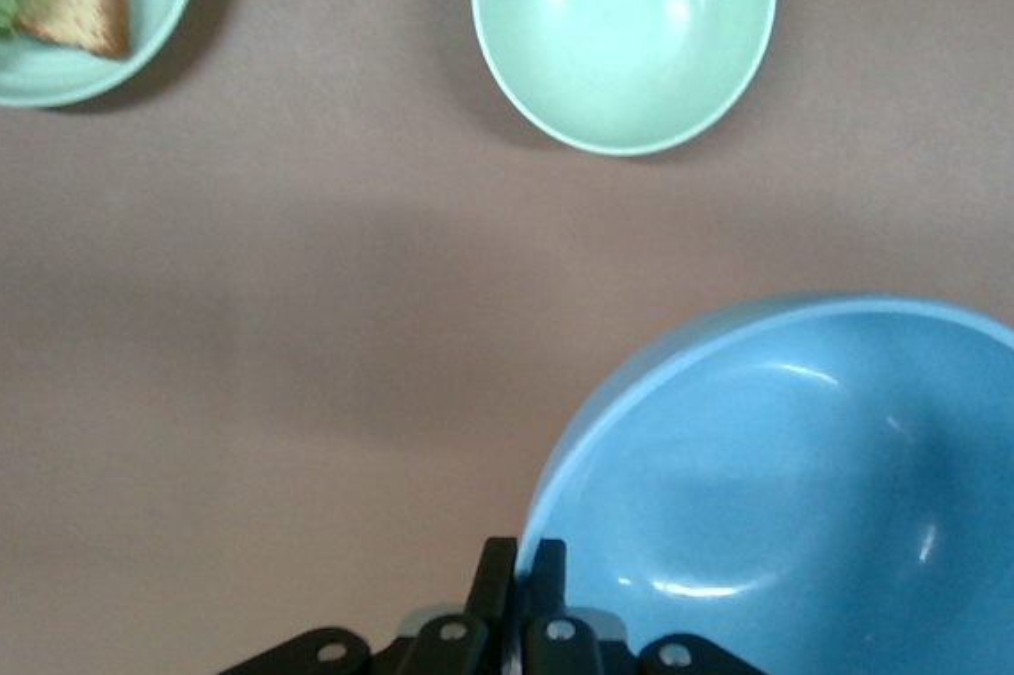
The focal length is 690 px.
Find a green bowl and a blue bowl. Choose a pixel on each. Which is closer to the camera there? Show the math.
Green bowl: at (622, 18), depth ≈ 35.0 cm
Blue bowl: at (852, 490), depth ≈ 19.1 cm
Comparison: 19.1 < 35.0
Answer: blue bowl
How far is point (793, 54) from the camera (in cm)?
36.4
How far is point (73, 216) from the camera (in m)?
0.378
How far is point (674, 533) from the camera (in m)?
0.195
